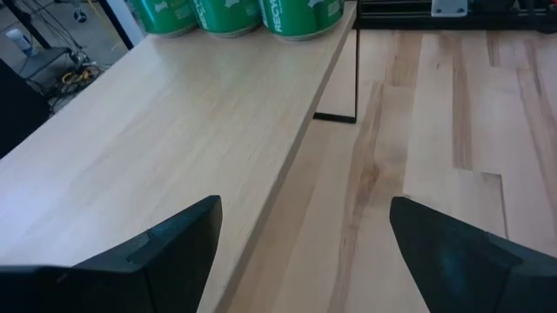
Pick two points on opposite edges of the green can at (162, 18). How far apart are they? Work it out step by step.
True size ≈ 5.3 cm
Edge pixels: (138, 18), (195, 18)
Apparent size = 195 - 138 = 57 px
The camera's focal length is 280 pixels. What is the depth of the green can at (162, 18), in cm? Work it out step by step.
Distance = focal length · true size / apparent size = 280 · 5.3 / 57 = 26.0 cm
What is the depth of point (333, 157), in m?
0.327
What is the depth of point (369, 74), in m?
0.412
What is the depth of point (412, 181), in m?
0.290
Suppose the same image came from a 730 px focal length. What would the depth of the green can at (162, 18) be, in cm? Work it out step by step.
Distance = focal length · true size / apparent size = 730 · 5.3 / 57 = 67.9 cm
